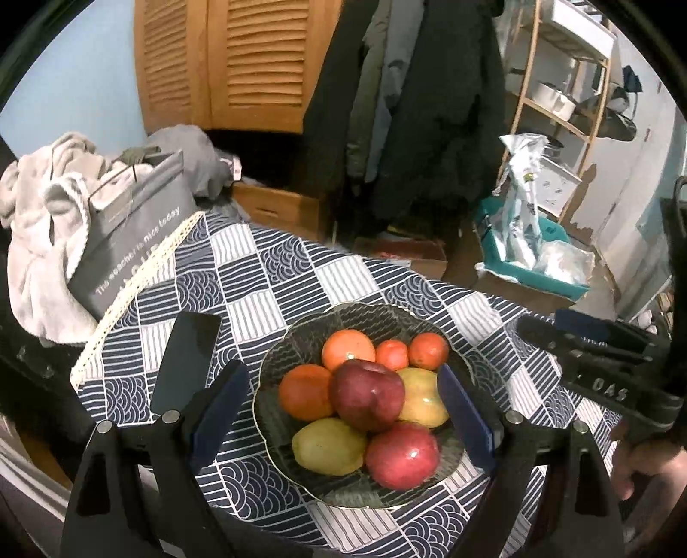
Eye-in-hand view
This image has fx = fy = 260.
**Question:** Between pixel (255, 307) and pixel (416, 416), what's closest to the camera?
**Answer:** pixel (416, 416)

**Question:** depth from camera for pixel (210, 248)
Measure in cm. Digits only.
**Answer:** 40.8

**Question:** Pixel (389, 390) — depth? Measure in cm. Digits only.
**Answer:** 21.5

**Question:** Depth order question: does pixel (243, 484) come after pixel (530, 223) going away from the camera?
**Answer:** nope

